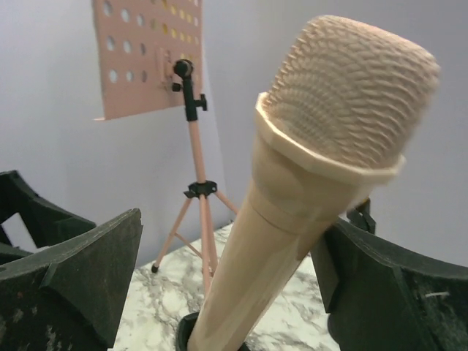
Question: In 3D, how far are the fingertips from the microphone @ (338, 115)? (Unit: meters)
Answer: 0.083 meters.

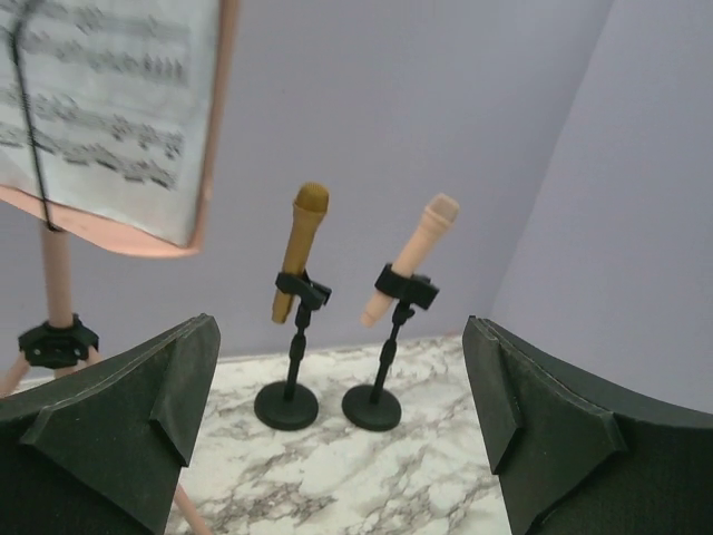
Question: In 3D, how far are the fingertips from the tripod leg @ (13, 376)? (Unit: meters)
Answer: 0.410 meters.

